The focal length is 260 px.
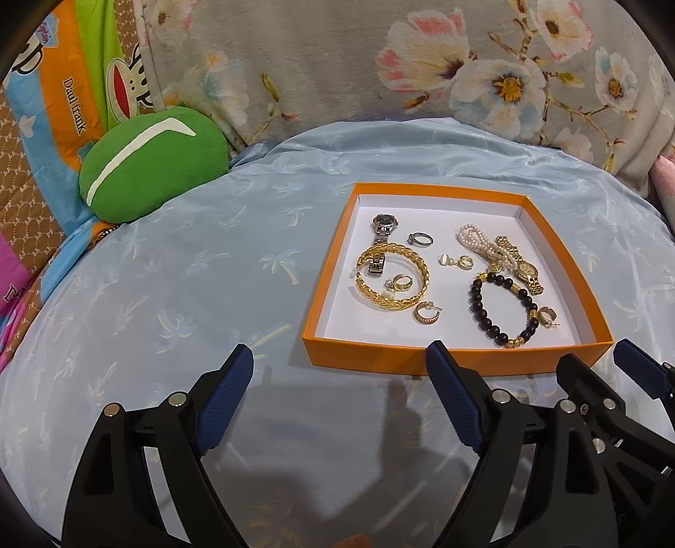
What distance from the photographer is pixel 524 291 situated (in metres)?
0.17

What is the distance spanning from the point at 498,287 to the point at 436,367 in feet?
0.42

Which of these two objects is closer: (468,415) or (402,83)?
(468,415)

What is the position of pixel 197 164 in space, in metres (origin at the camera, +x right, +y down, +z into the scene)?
(-0.281, -0.221, 0.433)

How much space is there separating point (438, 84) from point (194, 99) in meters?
0.54

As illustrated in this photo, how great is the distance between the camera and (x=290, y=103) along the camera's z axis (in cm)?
44.3

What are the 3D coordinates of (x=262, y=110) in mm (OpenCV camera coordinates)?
(-161, -352, 460)

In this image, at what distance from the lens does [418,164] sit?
378 mm

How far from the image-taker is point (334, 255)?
0.636 feet

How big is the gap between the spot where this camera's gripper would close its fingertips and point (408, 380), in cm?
4.9

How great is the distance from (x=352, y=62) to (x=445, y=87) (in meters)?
0.18

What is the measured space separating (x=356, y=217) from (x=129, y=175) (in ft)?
1.46

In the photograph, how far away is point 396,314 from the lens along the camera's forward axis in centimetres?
17.7

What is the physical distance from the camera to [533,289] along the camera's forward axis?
0.562 ft

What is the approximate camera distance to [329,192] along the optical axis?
1.151ft

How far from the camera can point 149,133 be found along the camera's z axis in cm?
37.5

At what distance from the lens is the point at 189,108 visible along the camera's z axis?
456mm

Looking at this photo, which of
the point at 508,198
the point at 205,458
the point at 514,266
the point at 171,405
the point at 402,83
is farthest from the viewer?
the point at 402,83

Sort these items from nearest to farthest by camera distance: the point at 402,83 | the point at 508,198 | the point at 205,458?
the point at 205,458 → the point at 508,198 → the point at 402,83

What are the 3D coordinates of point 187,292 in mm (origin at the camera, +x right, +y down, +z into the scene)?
(-143, 17, 217)

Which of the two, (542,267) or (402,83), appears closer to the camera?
(542,267)

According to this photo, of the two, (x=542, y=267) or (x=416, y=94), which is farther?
(x=416, y=94)

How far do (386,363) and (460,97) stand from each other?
50.6cm

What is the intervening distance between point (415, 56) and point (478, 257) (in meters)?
0.40

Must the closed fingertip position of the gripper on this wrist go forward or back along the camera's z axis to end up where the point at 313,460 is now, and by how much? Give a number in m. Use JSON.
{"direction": "back", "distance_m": 0.025}

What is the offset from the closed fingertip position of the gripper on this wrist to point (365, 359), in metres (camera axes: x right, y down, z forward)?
(0.015, 0.012, 0.005)

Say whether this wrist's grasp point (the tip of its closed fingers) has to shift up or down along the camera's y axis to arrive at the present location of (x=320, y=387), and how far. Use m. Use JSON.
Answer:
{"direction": "down", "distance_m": 0.031}
